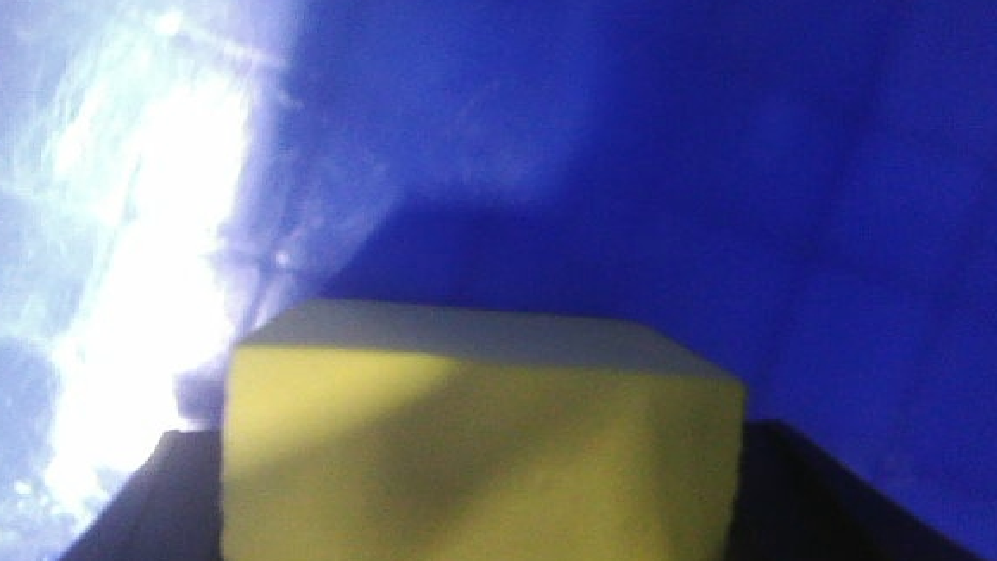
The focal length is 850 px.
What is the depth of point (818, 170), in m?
0.13
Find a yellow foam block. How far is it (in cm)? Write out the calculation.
Pixel: (478, 504)
Endpoints: (225, 497), (732, 497)
Apparent span = 732 − 225 = 507 px
True span ≈ 5.1 cm
Distance = focal length × true span / apparent span = 850 × 5.1 / 507 = 8.6 cm
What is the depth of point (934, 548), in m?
0.08
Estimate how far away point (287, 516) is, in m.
0.08
